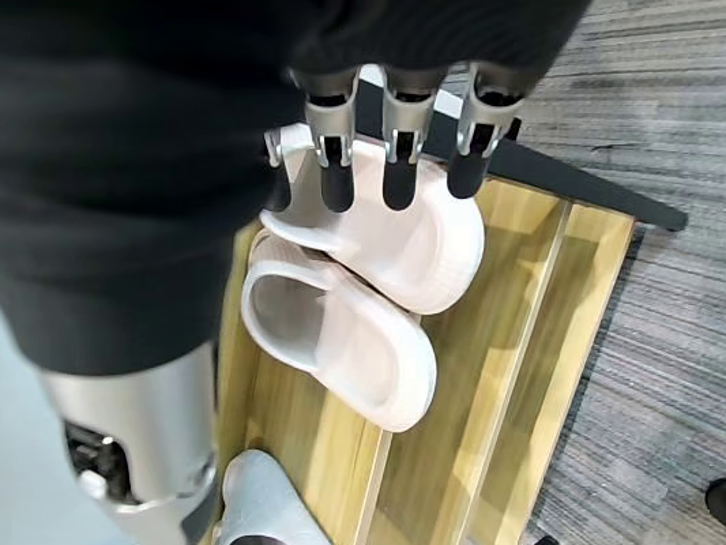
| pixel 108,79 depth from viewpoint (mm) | 38 |
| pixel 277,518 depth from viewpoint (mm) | 364 |
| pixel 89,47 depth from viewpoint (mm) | 36 |
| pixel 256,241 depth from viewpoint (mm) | 364 |
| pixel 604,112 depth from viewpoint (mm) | 624 |
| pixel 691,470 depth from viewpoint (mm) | 542 |
